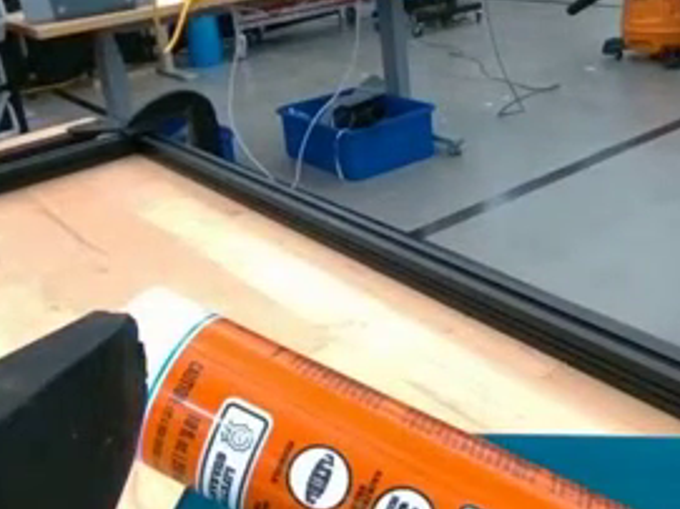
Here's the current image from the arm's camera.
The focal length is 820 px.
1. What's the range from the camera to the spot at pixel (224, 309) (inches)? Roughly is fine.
19 in
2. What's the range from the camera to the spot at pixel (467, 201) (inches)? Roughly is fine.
103 in
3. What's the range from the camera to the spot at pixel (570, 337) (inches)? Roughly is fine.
16 in
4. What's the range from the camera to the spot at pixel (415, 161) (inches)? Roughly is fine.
117 in
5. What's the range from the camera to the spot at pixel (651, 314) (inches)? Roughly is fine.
75 in
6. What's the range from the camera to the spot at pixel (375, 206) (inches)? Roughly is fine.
104 in
